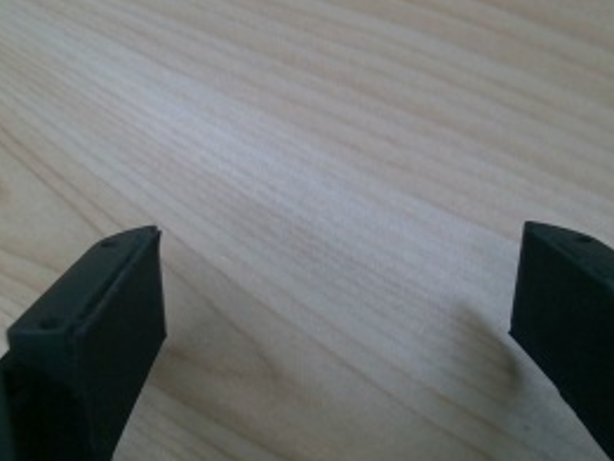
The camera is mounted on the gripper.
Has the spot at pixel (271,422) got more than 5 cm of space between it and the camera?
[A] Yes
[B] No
[A]
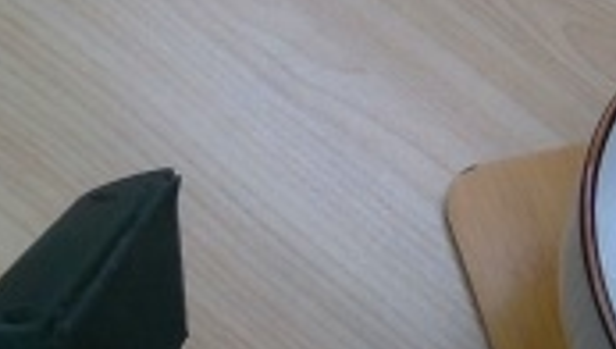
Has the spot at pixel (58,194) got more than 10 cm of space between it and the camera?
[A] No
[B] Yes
[B]
